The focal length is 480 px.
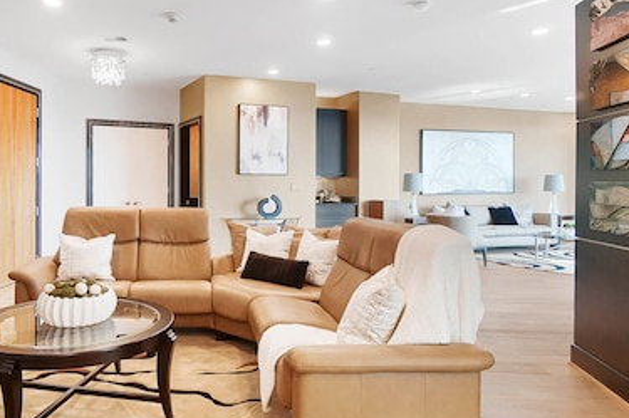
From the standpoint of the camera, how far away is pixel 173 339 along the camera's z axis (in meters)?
2.38

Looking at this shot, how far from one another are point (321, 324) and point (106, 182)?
5.06 metres

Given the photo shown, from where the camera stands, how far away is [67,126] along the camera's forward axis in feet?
20.5

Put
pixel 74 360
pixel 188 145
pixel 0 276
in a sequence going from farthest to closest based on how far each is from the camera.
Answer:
1. pixel 188 145
2. pixel 0 276
3. pixel 74 360

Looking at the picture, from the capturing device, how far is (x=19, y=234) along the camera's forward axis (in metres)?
5.25

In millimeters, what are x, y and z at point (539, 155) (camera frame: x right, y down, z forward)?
(4407, -1107, 10619)

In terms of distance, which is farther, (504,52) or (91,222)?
(504,52)

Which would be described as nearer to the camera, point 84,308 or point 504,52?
point 84,308

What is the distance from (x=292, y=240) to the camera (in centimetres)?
401

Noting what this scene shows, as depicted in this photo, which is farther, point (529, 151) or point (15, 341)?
point (529, 151)

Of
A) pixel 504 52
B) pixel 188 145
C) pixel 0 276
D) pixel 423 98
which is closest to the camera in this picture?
pixel 0 276

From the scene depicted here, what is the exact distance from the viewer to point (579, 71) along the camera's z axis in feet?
11.8

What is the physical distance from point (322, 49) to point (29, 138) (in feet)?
12.3

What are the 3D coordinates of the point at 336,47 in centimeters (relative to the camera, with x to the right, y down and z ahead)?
(20, -176, 526)

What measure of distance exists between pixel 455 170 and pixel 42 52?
754cm

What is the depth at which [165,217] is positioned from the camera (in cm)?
402

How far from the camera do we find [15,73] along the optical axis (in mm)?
5046

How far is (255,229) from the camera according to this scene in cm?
417

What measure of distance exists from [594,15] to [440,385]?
2670 millimetres

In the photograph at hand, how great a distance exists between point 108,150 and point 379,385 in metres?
5.98

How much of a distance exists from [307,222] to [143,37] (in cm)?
354

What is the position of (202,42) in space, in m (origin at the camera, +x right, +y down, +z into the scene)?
(-1.19, -1.74, 4.81)

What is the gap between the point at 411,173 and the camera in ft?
29.7
